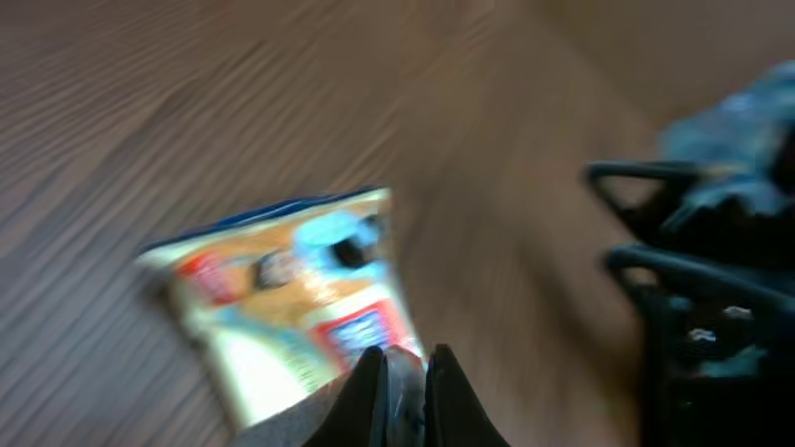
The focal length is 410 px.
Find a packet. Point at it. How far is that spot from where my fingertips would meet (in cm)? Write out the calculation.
Where the fingertips would meet: pixel (394, 367), depth ~ 9.5 cm
Packet: pixel (286, 298), depth ~ 19.1 cm
Ahead = object depth - fingertip depth = 19.1 - 9.5 = 9.6 cm
Right of the fingertips ~ -5.2 cm
Down from the fingertips ~ 0.1 cm
Distance = sqrt(ahead**2 + right**2 + down**2) = sqrt(9.6**2 + (-5.2)**2 + 0.1**2) = 10.9 cm
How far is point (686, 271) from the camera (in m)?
0.199
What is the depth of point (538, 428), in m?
0.319
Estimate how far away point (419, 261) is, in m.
0.324
